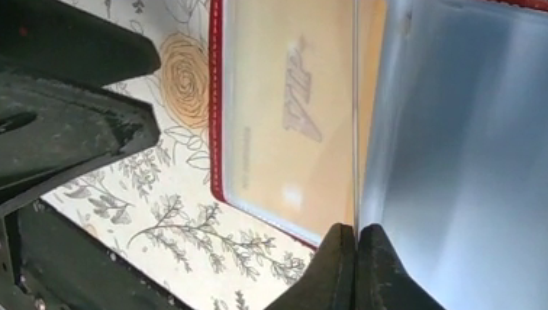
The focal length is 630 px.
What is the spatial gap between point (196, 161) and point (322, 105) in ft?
0.292

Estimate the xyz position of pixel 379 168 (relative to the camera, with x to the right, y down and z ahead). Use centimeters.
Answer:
(3.3, 0.4, 19.1)

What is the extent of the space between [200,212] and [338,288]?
18.4 cm

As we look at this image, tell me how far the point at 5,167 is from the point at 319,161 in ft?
0.315

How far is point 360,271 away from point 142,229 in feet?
0.734

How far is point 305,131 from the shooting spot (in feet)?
0.673

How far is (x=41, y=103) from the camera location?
19.3 cm

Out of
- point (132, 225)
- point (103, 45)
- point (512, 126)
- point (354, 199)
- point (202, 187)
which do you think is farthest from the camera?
point (132, 225)

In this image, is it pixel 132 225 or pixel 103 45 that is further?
pixel 132 225

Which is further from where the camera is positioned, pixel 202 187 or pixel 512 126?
pixel 202 187

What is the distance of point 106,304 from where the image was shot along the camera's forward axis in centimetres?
37.5

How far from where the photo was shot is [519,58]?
0.147m

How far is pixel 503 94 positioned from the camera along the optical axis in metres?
0.153

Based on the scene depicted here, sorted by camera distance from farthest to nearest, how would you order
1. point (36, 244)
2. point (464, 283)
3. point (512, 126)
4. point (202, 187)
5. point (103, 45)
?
point (36, 244)
point (202, 187)
point (103, 45)
point (464, 283)
point (512, 126)

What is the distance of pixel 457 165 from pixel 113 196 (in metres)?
0.206

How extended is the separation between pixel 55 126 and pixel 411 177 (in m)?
0.107

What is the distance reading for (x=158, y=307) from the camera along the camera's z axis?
1.081 feet

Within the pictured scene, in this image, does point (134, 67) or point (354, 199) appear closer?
point (354, 199)

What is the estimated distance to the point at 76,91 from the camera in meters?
0.194

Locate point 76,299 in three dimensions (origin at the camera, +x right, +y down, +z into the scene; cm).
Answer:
(-11.8, 8.7, 39.8)

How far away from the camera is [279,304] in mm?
94

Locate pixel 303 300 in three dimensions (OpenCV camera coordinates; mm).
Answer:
(5, 22, 94)

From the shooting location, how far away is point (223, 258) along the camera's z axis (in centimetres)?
27.7
